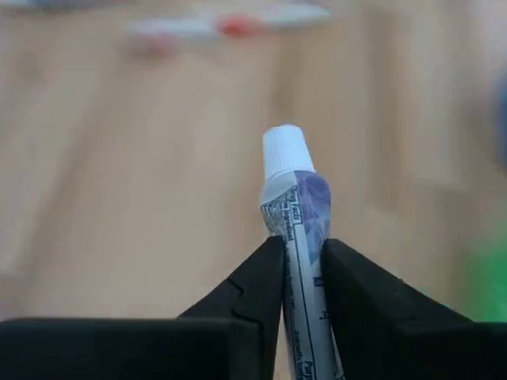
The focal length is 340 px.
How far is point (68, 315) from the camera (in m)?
0.19
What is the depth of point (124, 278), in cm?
19.7
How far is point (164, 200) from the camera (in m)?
0.22
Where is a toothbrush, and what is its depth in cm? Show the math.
Position in the image: (158, 33)
Edge pixels: (135, 38), (328, 17)
Apparent span = sqrt((328 - 135)^2 + (38 - 17)^2) = 194 px
Actual span ≈ 16.3 cm
Depth = focal length * actual span / apparent span = 340 * 16.3 / 194 = 28.6 cm
